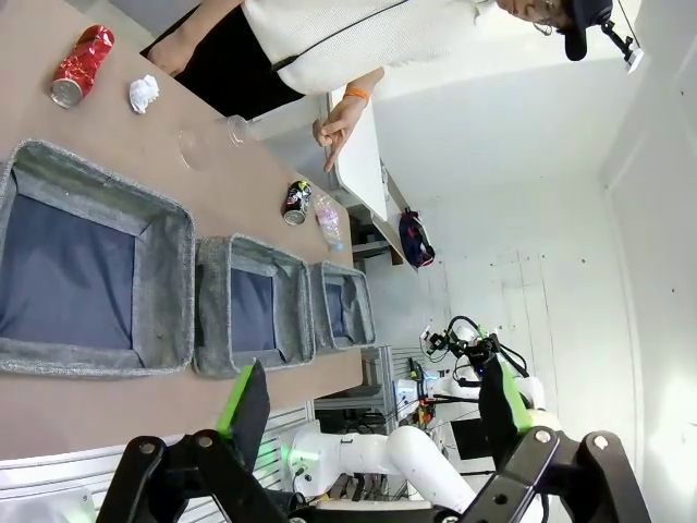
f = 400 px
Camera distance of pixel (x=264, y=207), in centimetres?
85.9 cm
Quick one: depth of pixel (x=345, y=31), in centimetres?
70.4 cm
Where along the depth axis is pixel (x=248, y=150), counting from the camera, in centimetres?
83.0 cm
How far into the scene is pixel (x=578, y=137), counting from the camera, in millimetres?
2584 mm
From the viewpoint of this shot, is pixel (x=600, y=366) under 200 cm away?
No
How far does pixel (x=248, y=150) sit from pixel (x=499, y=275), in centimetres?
295.4 cm
